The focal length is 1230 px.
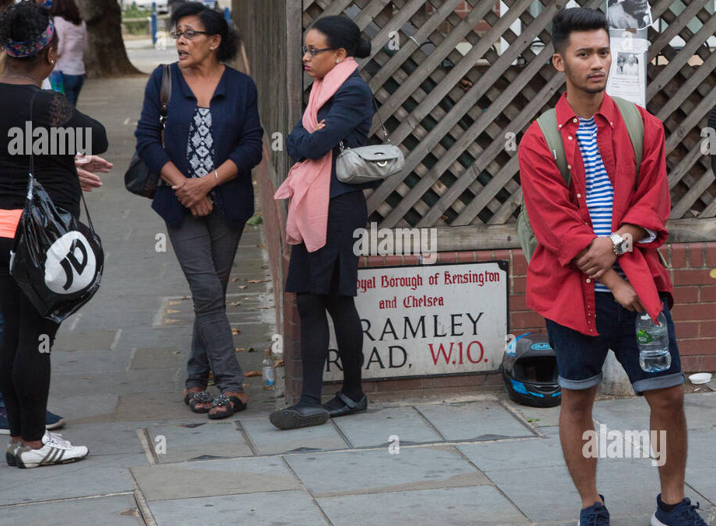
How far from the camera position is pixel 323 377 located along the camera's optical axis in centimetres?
630

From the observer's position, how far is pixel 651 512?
4.74m

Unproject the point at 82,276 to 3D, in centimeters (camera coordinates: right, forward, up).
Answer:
(-117, 527, -6)

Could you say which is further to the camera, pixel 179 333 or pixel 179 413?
pixel 179 333

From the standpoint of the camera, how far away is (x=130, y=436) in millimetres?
6006

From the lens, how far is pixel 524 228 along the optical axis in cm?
448

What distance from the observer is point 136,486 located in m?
5.18

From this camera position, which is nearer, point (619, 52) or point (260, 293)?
point (619, 52)

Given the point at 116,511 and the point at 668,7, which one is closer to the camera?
the point at 116,511

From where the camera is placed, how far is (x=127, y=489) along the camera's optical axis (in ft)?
16.9

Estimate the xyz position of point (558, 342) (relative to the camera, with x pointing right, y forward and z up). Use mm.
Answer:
(713, 4348, -282)

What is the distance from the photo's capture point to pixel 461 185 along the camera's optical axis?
642 cm

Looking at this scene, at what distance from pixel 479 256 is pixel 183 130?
167 cm

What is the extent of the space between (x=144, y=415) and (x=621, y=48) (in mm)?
3071

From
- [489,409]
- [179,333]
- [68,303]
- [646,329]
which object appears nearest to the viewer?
[646,329]

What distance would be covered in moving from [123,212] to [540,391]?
734 cm

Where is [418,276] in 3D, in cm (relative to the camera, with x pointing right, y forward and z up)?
(32, 641, -7)

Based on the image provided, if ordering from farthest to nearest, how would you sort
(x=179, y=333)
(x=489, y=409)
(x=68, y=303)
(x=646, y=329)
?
(x=179, y=333)
(x=489, y=409)
(x=68, y=303)
(x=646, y=329)

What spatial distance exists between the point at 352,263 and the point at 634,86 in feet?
5.49

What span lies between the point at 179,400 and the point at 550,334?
2.83 metres

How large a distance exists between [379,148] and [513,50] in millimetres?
1025

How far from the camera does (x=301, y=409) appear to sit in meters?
6.04

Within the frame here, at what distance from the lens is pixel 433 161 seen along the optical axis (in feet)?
21.4
